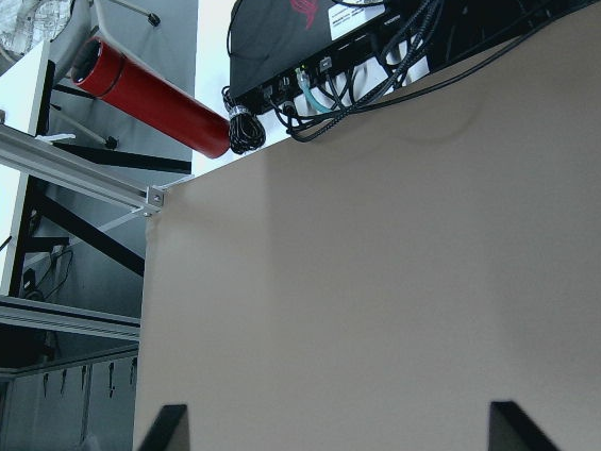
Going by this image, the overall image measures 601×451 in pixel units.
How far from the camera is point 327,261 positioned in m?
0.45

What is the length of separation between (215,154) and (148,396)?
0.993 feet

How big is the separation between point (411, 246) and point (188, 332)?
0.875 ft

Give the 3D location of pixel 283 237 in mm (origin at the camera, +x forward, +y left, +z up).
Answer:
(486, 17, -12)

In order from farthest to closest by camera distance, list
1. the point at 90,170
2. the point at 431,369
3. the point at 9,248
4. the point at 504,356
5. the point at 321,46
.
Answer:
the point at 9,248 > the point at 90,170 > the point at 321,46 > the point at 431,369 > the point at 504,356

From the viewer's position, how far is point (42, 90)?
1.18 m

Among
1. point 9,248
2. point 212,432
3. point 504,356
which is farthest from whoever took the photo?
point 9,248

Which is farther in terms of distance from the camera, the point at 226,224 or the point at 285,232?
the point at 226,224

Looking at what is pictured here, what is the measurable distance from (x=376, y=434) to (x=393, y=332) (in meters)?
0.08

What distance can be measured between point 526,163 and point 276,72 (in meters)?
0.30

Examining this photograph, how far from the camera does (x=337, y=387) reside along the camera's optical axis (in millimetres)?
408

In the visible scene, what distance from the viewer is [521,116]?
370mm

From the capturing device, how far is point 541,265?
1.093ft

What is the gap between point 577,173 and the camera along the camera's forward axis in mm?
336

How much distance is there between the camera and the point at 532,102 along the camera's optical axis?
369 millimetres

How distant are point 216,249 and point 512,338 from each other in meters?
0.32

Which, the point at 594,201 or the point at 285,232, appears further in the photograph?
the point at 285,232

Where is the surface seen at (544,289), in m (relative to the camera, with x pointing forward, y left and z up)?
(0.329, -0.162, -0.043)

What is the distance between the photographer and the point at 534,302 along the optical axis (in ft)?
1.08

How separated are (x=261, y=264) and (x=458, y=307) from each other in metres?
0.21

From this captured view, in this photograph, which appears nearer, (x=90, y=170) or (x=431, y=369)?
(x=431, y=369)

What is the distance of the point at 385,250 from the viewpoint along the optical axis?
411mm

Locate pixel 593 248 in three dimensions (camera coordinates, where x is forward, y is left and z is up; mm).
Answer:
(318, -188, -15)
